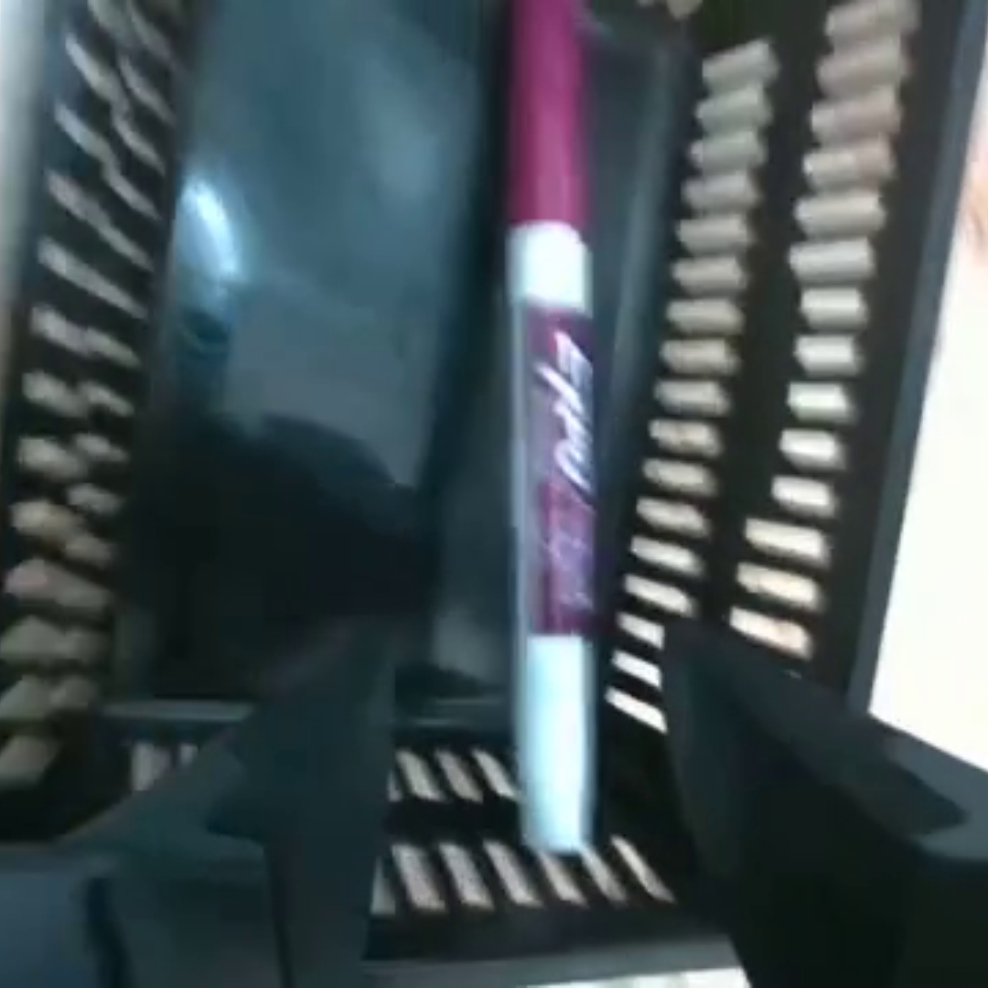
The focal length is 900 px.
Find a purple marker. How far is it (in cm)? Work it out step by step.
Position in the image: (544, 242)
Edge pixels: (516, 427), (591, 425)
Size in pixels = √((591 - 516)² + (427 - 425)²) = 75 px
Real size ≈ 1.1 cm
Distance = focal length × real size / size in pixels = 900 × 1.1 / 75 = 13.2 cm
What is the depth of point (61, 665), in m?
0.100
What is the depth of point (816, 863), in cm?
7.1
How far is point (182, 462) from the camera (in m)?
0.137
